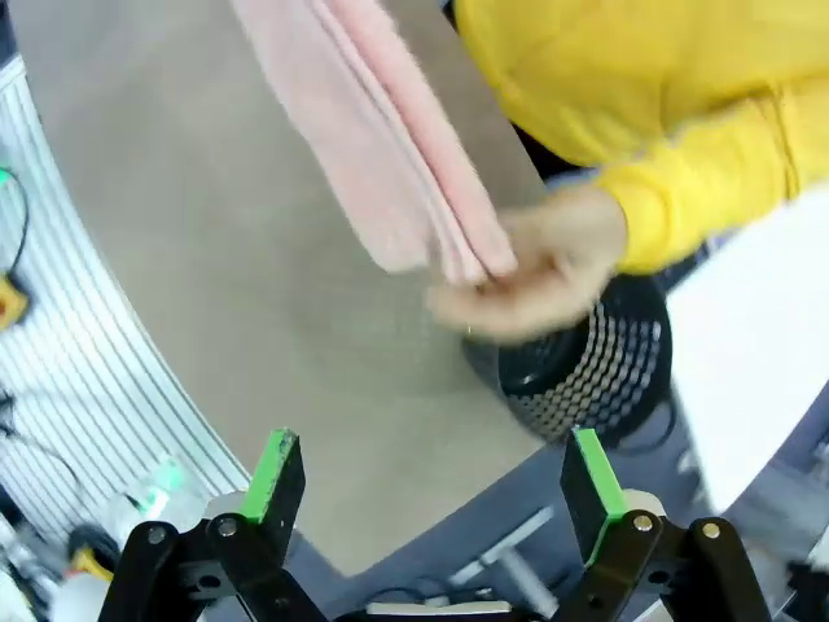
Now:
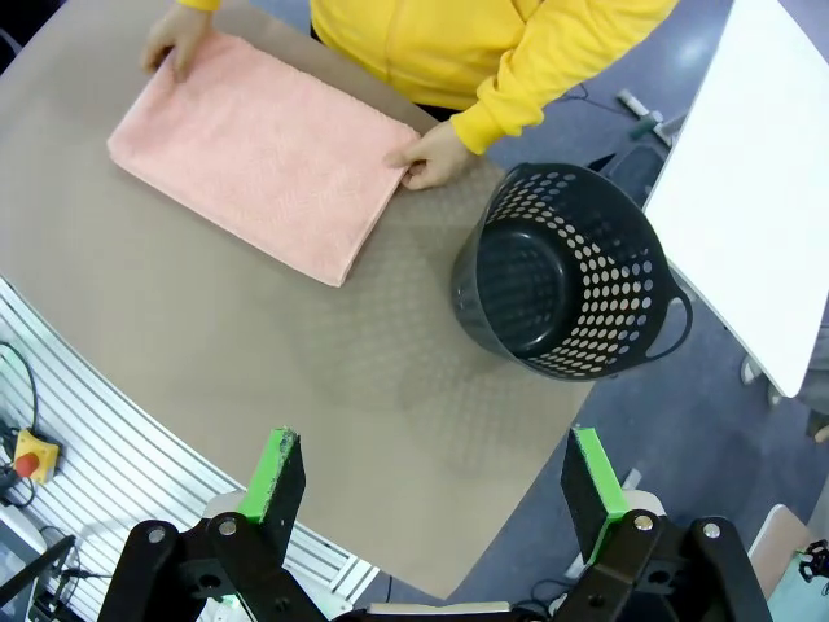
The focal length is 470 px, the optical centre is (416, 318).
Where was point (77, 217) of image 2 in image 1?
[133, 86]
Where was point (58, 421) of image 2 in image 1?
[37, 275]
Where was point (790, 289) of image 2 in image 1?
[757, 422]
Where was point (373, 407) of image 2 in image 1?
[351, 384]
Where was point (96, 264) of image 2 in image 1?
[135, 143]
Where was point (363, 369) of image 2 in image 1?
[355, 346]
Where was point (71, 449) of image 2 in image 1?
[40, 306]
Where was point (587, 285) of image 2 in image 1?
[588, 352]
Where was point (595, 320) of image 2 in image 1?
[580, 385]
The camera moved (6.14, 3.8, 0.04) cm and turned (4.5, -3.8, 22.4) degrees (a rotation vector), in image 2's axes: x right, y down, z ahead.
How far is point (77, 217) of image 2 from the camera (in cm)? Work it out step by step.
Match in image 1: (133, 86)
Lens distortion: too large to triangulate
Estimated depth ~ 56.8 cm
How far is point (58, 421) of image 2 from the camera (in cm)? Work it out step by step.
Match in image 1: (37, 275)
Lens distortion: too large to triangulate
Estimated depth ~ 67.1 cm
